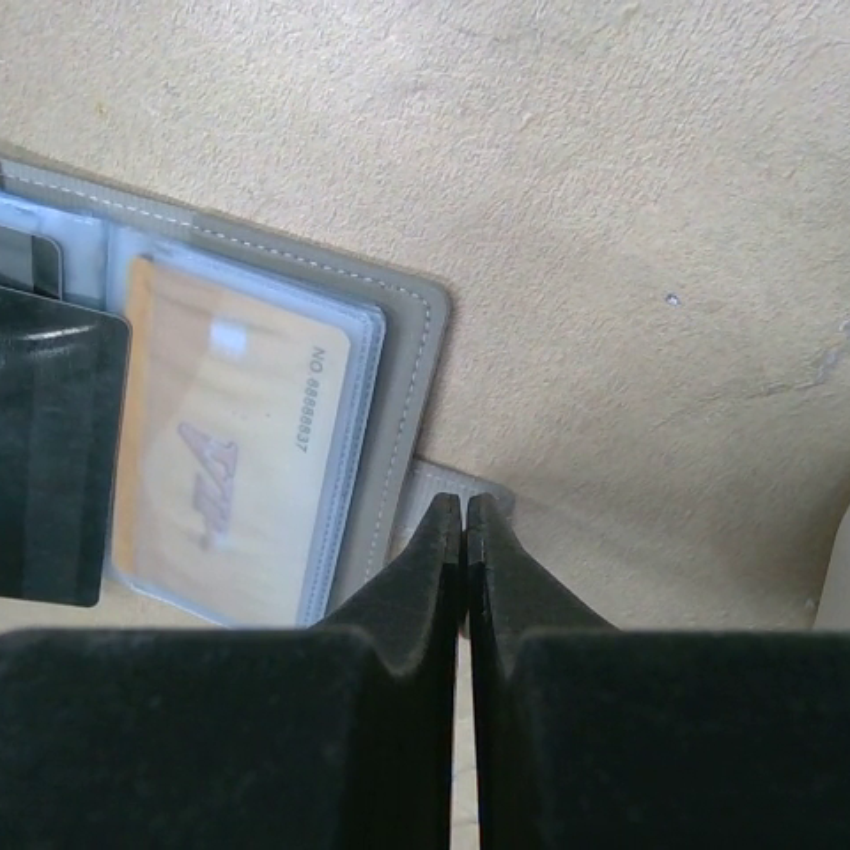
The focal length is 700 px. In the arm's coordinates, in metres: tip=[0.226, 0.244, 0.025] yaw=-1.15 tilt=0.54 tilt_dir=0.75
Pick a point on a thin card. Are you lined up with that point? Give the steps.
Thin card: at (236, 379)
Spot straight below the gripper: (477, 478)
Offset right in the image: about -0.051 m
Offset up in the image: about 0.026 m
Image right, in the arm's axes = (cos(yaw), sin(yaw)) = (cos(-1.15), sin(-1.15)) = (0.408, -0.913)
Image up, in the arm's axes = (-sin(yaw), cos(yaw)) = (0.913, 0.408)
Move = offset right * image right + offset up * image up = -0.051 * (0.408, -0.913) + 0.026 * (0.913, 0.408) = (0.003, 0.057) m
New position = tip + move = (0.226, 0.244) + (0.003, 0.057) = (0.229, 0.301) m
Distance to move = sqrt(0.003^2 + 0.057^2) = 0.057 m
Lined up (within 0.02 m)? 0.057 >= 0.02, so no
